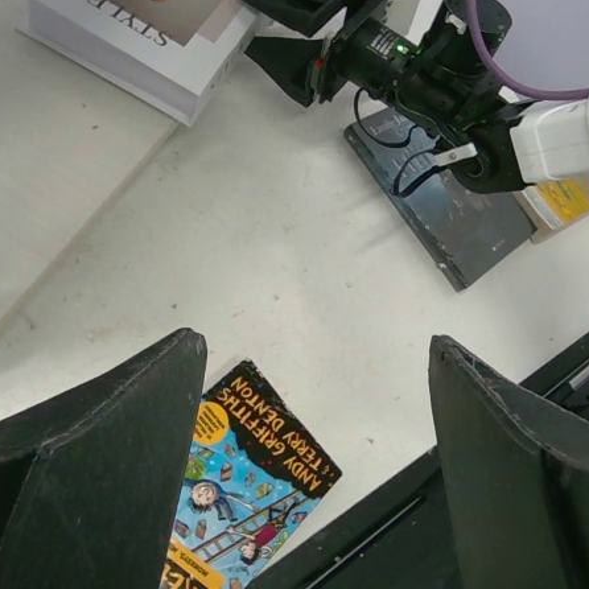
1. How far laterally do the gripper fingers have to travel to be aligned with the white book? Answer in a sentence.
That's 0.150m left.
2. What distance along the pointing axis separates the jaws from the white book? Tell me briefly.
Still 0.367m.
